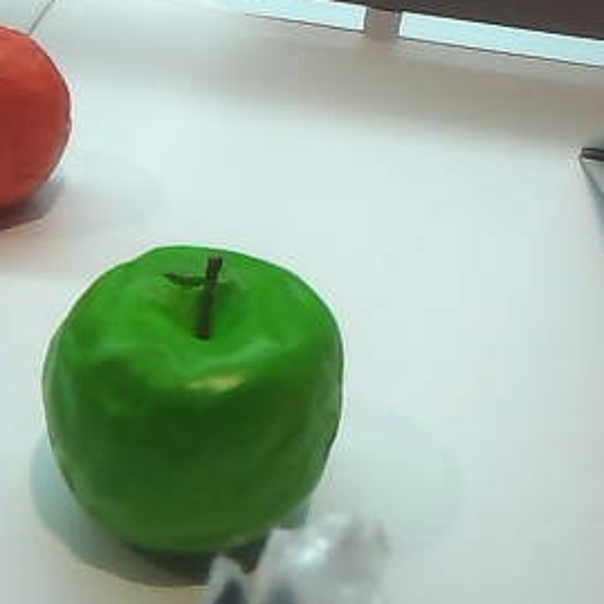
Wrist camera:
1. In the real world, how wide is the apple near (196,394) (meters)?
About 0.077 meters.
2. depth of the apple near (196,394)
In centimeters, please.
About 24.4 centimeters.
